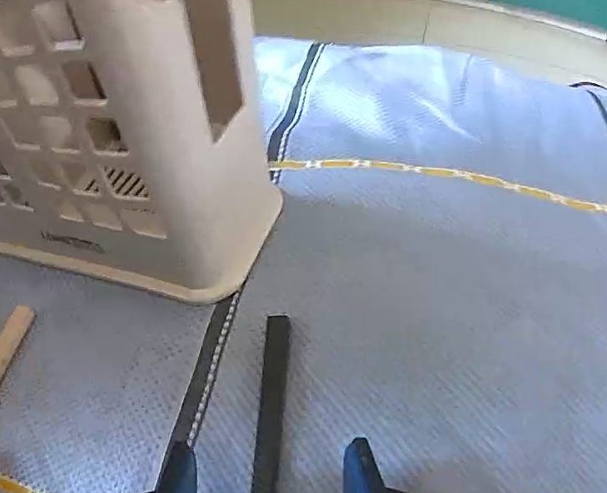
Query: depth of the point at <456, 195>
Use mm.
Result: 217 millimetres
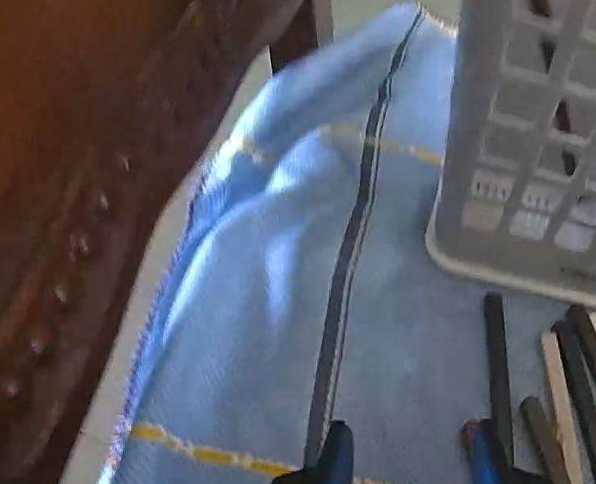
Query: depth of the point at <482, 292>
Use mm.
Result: 165 millimetres
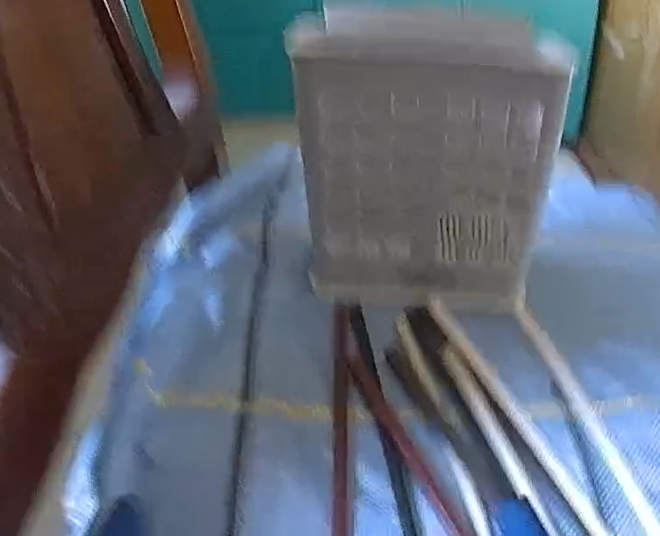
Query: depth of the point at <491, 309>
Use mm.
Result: 344 millimetres
